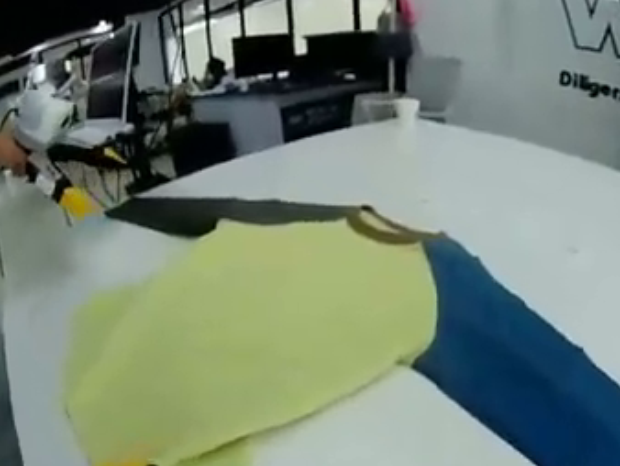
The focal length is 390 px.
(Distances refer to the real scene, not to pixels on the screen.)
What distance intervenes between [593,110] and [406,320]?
2524 millimetres

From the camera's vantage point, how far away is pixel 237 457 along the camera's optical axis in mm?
218

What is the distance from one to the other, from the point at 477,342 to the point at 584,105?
252.3 centimetres

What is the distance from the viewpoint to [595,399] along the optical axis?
0.713ft

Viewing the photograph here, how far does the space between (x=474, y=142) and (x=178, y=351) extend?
2.823 feet

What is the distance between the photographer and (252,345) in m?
0.314

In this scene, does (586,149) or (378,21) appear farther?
(378,21)

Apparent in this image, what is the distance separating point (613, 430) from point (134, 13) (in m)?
7.272

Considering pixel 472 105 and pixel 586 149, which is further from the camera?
pixel 472 105

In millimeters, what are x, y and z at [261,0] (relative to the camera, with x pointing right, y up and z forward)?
(-682, 3079, 4428)

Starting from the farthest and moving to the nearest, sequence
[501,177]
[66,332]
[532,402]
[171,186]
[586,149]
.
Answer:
[586,149] > [171,186] > [501,177] > [66,332] > [532,402]

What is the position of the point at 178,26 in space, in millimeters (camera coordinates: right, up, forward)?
(-2273, 3624, 5758)

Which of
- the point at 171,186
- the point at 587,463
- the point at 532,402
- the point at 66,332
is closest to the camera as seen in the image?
the point at 587,463

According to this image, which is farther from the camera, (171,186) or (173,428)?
(171,186)

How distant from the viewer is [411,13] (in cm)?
240.8

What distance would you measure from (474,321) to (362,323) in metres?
0.101

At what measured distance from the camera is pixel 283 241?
476mm

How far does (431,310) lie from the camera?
0.333 metres

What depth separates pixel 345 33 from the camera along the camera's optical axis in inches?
133.04

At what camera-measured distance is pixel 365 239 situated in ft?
1.524

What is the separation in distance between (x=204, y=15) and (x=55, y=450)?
642.9 cm

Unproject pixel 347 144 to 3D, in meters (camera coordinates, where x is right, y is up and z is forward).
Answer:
(0.086, 0.214, 0.908)

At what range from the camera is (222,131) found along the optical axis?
8.909 feet
